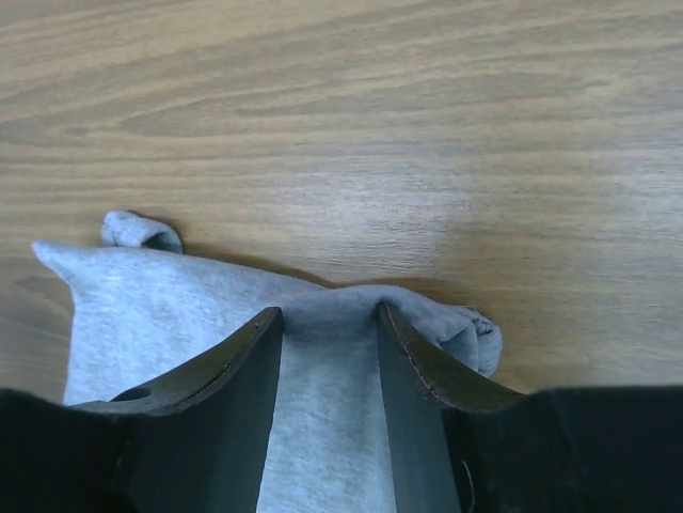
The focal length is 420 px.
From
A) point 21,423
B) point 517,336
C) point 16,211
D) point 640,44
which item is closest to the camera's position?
point 21,423

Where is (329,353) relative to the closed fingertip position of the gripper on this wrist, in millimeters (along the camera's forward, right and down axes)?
(24, -1, 19)

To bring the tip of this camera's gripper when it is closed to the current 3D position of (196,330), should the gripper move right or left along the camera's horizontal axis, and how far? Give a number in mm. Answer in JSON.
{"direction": "left", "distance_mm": 62}

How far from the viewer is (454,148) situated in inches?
5.65

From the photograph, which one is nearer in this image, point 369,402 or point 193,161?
point 369,402

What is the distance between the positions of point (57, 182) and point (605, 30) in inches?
10.61

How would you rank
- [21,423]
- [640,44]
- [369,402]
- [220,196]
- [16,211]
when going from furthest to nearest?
[16,211] → [220,196] → [369,402] → [640,44] → [21,423]

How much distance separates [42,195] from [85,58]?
3.42 inches

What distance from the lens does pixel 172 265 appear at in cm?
18.8

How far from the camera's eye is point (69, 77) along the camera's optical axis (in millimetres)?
222

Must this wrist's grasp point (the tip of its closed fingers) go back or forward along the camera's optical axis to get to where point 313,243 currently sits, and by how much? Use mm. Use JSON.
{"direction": "forward", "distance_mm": 24}

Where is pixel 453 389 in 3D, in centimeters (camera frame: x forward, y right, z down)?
(7.5, 2.0, 2.3)

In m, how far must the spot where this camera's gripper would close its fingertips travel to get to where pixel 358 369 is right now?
0.034

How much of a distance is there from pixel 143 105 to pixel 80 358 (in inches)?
5.34

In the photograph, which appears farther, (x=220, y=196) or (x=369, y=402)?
(x=220, y=196)

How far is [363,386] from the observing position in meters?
0.170

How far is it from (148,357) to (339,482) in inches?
4.27

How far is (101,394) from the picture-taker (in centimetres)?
22.1

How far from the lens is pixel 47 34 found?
0.738ft

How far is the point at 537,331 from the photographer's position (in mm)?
141

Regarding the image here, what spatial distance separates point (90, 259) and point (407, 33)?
172mm

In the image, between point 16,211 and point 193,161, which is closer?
point 193,161

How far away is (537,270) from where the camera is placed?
5.44 inches

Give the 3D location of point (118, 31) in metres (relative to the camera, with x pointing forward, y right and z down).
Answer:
(0.202, -0.109, -0.110)

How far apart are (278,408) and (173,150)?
12.9cm

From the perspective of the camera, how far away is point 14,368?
29.5 centimetres

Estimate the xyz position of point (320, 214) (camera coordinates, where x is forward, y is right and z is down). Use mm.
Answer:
(170, -9, -18)
